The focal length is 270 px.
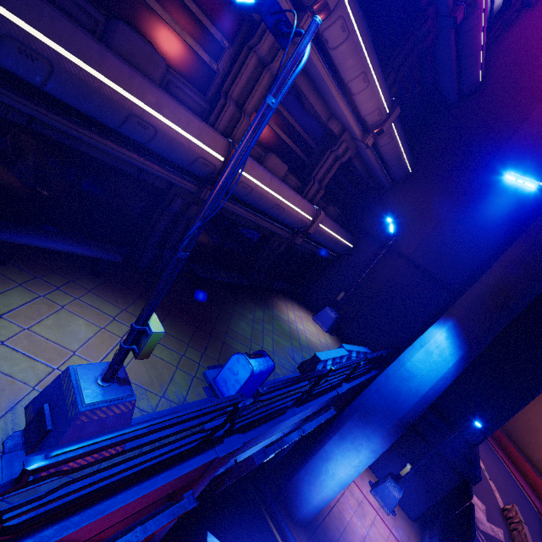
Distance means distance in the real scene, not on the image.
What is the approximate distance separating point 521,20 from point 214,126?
1560 cm

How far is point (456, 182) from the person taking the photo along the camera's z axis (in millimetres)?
12680

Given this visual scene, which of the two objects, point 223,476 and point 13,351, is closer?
point 13,351

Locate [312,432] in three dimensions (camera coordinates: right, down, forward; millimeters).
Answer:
(2048, 8046, 13516)

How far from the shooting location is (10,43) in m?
3.95

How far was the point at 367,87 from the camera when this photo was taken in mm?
8633

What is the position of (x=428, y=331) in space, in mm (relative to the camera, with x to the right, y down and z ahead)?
(5673, 2175, 9734)

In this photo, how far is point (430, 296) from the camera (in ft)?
45.3

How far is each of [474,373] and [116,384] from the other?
582 inches

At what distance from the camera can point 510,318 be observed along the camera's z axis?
9.21 metres

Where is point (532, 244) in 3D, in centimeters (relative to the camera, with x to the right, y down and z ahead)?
(879, -90, 912)

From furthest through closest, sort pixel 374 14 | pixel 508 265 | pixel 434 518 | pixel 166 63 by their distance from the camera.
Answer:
pixel 434 518, pixel 508 265, pixel 374 14, pixel 166 63

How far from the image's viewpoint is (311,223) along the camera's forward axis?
1121cm

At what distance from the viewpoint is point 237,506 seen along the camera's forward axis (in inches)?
349

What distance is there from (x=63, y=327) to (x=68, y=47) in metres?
4.79

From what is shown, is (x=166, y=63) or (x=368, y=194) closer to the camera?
(x=166, y=63)

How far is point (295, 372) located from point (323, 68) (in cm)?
914

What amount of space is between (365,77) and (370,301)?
9768mm

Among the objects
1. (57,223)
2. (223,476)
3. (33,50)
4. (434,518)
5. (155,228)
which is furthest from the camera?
(434,518)

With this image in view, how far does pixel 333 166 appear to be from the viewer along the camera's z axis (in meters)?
11.3

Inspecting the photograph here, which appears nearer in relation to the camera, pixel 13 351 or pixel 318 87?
pixel 13 351

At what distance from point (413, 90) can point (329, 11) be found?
25.3 feet

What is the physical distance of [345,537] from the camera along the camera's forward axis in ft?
32.7
